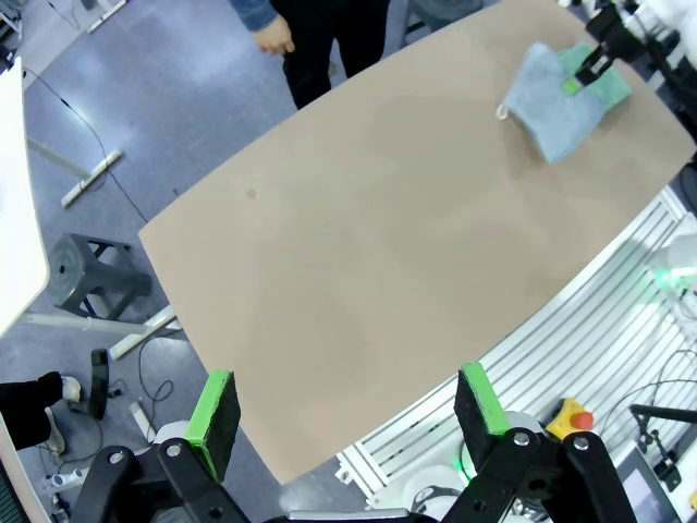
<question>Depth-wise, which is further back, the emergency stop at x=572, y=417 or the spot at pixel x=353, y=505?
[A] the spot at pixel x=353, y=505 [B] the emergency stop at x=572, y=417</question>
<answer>[A]</answer>
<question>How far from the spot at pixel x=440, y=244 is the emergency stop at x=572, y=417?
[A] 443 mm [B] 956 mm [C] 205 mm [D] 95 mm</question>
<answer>[A]</answer>
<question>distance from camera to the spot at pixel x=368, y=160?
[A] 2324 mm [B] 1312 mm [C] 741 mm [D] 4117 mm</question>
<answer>[C]</answer>
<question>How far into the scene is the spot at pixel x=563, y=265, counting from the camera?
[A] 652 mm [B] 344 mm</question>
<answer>[A]</answer>
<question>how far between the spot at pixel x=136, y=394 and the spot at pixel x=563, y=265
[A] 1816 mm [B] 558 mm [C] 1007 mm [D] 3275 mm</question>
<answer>[A]</answer>
